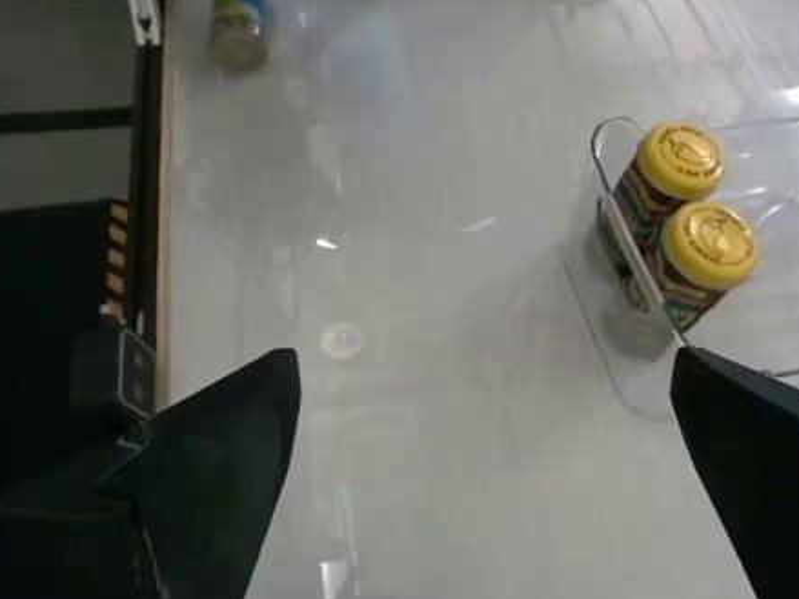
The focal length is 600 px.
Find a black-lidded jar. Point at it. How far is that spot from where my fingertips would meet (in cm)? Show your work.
Where the fingertips would meet: pixel (501, 384), depth ~ 10.9 cm
Black-lidded jar: pixel (239, 8), depth ~ 47.1 cm
Forward = object depth - fingertip depth = 47.1 - 10.9 = 36.2 cm
Right of the fingertips ~ -17.3 cm
Down from the fingertips ~ -23.7 cm
Total distance = sqrt(forward**2 + right**2 + down**2) = sqrt(36.2**2 + (-17.3)**2 + (-23.7)**2) = 46.6 cm
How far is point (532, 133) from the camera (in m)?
0.491
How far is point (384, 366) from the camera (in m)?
0.378
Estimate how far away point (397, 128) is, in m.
0.478
